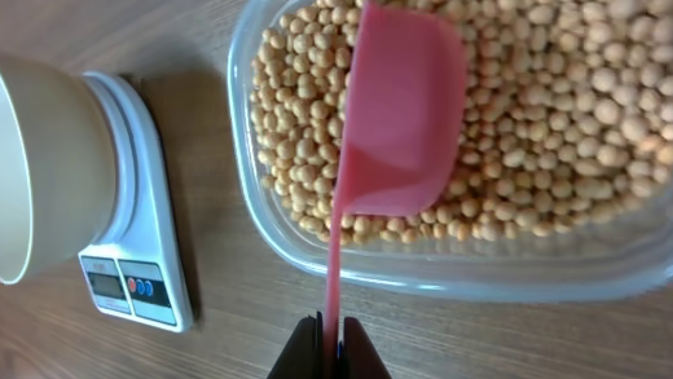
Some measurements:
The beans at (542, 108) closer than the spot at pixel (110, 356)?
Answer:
yep
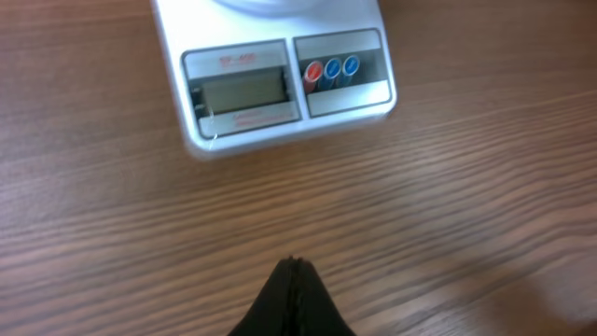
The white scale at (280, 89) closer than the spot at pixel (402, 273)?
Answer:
yep
